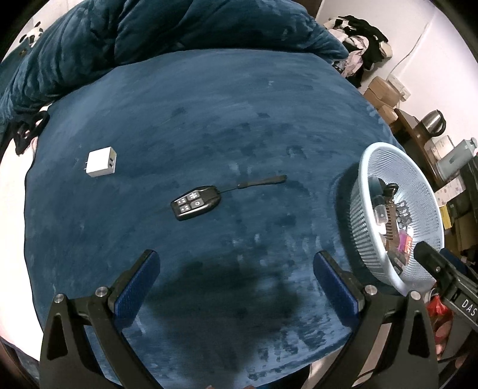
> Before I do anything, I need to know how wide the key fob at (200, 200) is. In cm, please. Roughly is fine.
Looks like 3cm.
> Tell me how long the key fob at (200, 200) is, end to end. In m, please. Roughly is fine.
Somewhere around 0.06m.
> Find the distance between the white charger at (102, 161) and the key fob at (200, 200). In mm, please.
It's about 173mm.
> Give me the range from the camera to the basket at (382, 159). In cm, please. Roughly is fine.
25cm, roughly.
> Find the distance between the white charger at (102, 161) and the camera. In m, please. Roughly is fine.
0.22m.
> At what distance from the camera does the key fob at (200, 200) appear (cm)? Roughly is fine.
I'd estimate 23cm.
